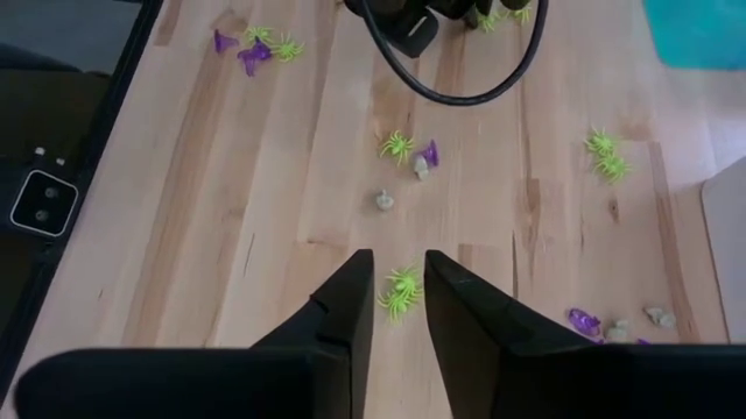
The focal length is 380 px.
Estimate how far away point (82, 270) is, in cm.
30.0
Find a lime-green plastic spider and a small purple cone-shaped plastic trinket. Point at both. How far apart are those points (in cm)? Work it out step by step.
Lime-green plastic spider: at (405, 292), depth ≈ 28.6 cm
Small purple cone-shaped plastic trinket: at (584, 321), depth ≈ 28.0 cm
Difference across the image ≈ 13.5 cm
Depth difference = 28.6 − 28.0 = 0.6 cm
Straight-line distance = √(difference across the image² + depth difference²) = √(13.5² + 0.6²) = 13.5 cm
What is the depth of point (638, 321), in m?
0.280
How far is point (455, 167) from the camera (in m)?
0.326
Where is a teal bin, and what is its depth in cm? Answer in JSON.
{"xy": [697, 27], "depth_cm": 32.1}
